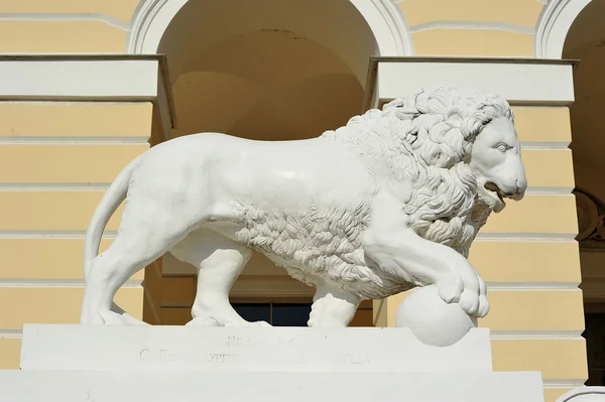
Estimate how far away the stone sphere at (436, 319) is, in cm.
387.7
